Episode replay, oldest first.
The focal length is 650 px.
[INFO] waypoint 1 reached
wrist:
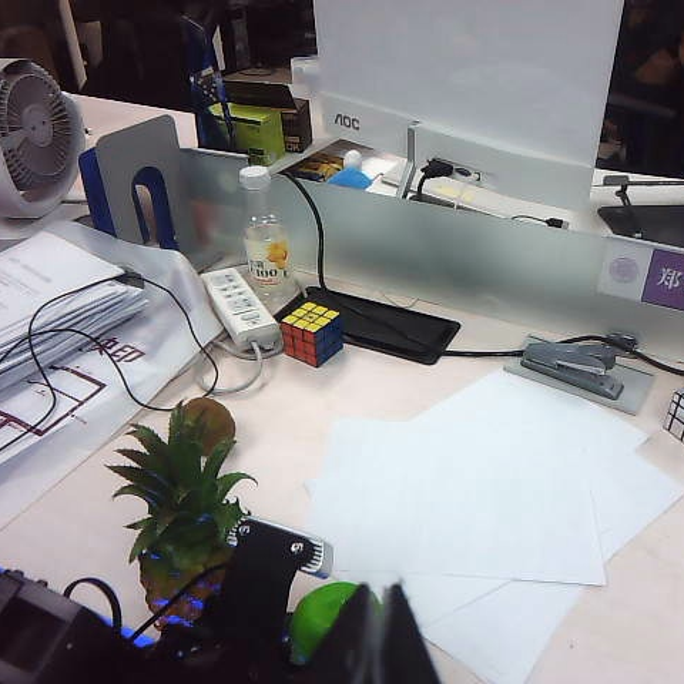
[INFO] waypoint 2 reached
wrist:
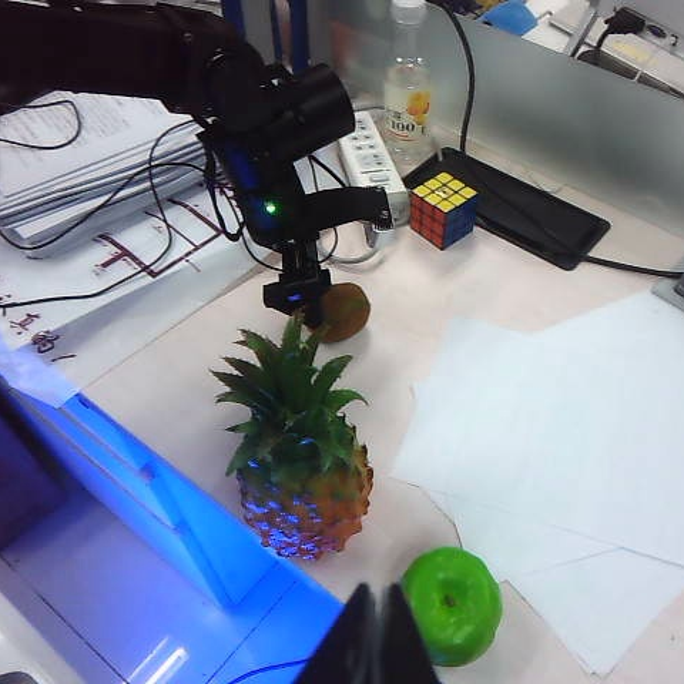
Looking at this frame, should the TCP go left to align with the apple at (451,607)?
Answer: No.
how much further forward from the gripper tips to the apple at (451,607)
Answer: 23.3 cm.
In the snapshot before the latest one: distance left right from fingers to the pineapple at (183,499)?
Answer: 17.5 cm left.
